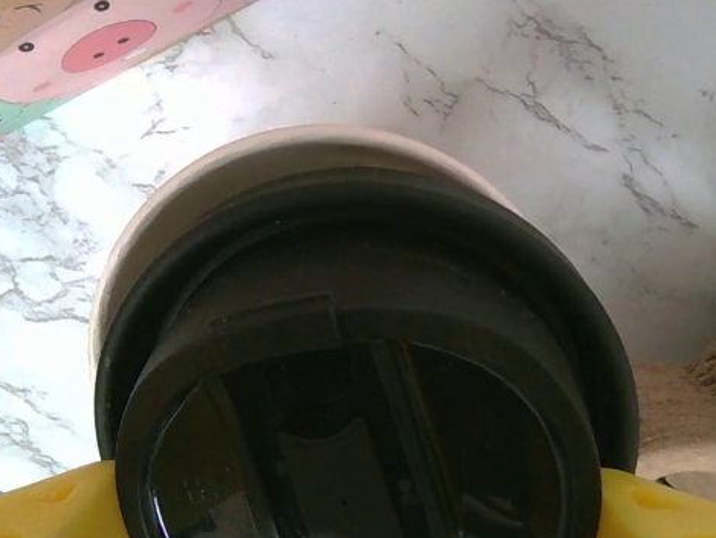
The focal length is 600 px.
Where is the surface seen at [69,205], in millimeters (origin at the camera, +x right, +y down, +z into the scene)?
(-106, -23, 219)

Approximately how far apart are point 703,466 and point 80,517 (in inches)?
4.93

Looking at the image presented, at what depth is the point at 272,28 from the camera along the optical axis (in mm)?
196

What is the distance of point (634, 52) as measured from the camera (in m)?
0.186

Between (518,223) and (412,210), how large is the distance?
15 millimetres

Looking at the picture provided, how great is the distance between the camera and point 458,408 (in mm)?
79

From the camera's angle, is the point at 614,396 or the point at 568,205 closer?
the point at 614,396

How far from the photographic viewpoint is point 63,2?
0.419ft

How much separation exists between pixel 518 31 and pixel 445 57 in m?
0.024

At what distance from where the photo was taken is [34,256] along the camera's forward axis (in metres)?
0.226

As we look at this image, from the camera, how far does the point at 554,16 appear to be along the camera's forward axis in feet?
0.611

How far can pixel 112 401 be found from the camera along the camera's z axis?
9.7 cm

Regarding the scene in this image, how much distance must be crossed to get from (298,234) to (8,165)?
179 millimetres

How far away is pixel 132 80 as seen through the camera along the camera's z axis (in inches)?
8.05

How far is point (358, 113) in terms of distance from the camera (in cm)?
19.9

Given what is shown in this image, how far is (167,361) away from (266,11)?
6.01 inches

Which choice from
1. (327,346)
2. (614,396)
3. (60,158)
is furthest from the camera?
(60,158)

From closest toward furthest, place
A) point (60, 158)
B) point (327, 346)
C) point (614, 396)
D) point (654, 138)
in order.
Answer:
point (327, 346), point (614, 396), point (654, 138), point (60, 158)

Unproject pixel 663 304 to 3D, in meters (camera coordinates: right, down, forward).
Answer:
(0.104, 0.012, 0.205)

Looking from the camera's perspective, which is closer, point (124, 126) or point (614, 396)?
point (614, 396)

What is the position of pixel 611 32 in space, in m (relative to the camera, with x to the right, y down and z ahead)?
(0.078, -0.073, 0.186)

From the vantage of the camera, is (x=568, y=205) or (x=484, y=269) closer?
(x=484, y=269)

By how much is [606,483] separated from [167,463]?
61 mm
